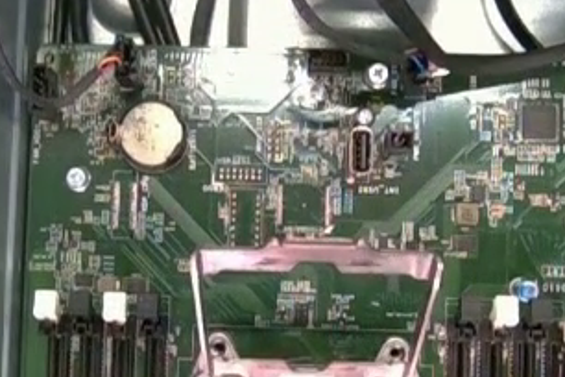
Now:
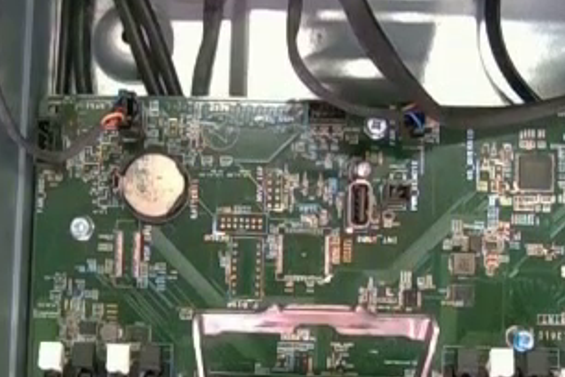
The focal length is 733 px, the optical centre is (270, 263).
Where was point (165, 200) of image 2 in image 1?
[163, 149]
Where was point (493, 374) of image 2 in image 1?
[498, 323]
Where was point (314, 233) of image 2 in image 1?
[315, 184]
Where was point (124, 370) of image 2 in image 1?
[121, 320]
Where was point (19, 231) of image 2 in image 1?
[14, 181]
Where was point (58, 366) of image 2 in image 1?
[53, 316]
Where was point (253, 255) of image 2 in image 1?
[253, 206]
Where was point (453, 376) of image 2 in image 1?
[456, 326]
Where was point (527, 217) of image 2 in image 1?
[531, 167]
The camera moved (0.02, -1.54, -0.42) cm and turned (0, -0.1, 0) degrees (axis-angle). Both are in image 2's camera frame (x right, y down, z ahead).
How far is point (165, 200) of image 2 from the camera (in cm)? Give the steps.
Same point in image 1: (163, 149)
Lens distortion: small
Corrected for the turn = (163, 149) rotated by (0, 0.1, 0) degrees = (164, 149)
Shift in y = 149 - 200 = -51 px
Pixels from centre = 149 - 263 = -114 px
Depth = (focal length × move down - pixels from centre × move ahead) / shift = (733 × (-1.54) - (-114) × (-0.42)) / (-51) = (-1128.82 - 47.88) / (-51) = -1176.7 / (-51) = 23.1 cm
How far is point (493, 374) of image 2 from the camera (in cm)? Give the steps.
Same point in image 1: (498, 323)
Lens distortion: small
Corrected for the turn = (498, 323) rotated by (0, 0.1, 0) degrees = (499, 323)
Shift in y = 323 - 374 = -51 px
Pixels from centre = 323 - 263 = 60 px
Depth = (focal length × move down - pixels from centre × move ahead) / shift = (733 × (-1.54) - 60 × (-0.42)) / (-51) = (-1128.82 - (-25.2)) / (-51) = -1103.62 / (-51) = 21.6 cm
